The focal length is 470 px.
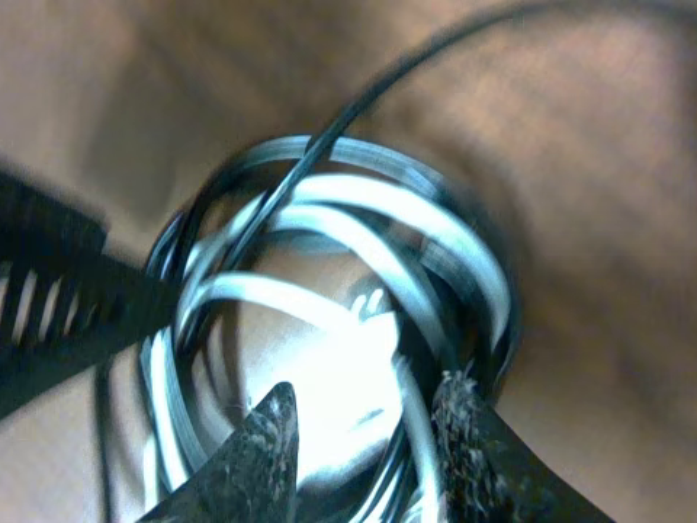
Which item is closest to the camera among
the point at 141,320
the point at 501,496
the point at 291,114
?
the point at 501,496

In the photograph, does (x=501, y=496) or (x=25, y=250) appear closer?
(x=501, y=496)

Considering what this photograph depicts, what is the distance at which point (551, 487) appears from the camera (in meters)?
0.056

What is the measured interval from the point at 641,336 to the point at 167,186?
0.156 meters

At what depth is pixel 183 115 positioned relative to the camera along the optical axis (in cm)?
16.7

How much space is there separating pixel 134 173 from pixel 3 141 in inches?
2.53

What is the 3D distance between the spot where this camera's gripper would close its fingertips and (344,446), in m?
0.052

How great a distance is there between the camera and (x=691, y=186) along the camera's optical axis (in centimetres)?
12.5

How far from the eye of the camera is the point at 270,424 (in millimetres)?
77

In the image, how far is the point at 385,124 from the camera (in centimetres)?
14.8

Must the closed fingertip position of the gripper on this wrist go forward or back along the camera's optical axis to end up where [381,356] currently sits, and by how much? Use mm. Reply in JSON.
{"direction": "forward", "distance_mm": 42}

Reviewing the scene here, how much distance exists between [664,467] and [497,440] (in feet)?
0.280

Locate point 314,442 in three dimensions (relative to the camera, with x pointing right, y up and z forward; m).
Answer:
(-0.010, -0.055, 0.145)

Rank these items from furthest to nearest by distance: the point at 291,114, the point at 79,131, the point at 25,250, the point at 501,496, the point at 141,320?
the point at 79,131, the point at 291,114, the point at 141,320, the point at 25,250, the point at 501,496

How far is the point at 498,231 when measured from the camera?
0.448ft

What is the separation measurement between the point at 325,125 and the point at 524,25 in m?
0.067

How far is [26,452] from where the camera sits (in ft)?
0.570

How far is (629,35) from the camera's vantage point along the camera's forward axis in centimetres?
13.2

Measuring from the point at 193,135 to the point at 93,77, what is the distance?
5.2 cm

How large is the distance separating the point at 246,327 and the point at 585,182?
0.112 meters

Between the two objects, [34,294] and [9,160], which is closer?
[34,294]

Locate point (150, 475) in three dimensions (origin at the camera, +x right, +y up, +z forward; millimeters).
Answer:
(-66, -72, 158)

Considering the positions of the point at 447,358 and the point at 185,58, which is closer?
the point at 447,358

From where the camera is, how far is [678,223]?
12.5 centimetres

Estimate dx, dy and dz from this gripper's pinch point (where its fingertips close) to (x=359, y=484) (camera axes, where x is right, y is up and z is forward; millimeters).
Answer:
(2, -31, 42)

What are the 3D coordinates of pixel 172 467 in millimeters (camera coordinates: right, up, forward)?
(-57, -66, 152)

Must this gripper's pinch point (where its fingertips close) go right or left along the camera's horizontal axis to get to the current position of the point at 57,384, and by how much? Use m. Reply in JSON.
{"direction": "left", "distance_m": 0.068}
